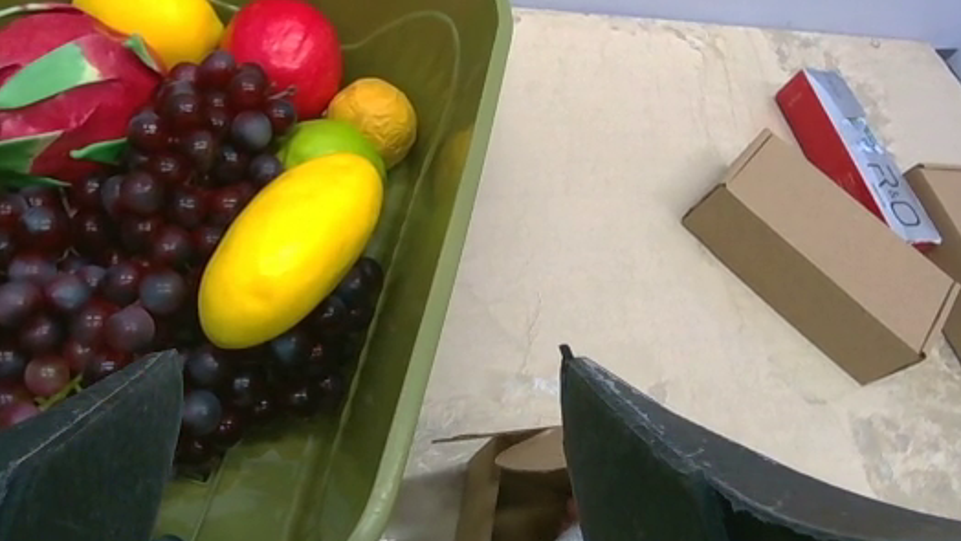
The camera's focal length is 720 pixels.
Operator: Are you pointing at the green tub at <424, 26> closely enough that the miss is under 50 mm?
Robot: Nope
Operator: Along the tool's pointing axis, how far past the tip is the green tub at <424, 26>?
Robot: ~30.7 cm
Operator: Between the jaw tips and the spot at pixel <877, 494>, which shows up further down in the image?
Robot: The spot at pixel <877, 494>
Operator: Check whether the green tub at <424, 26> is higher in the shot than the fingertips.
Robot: Yep
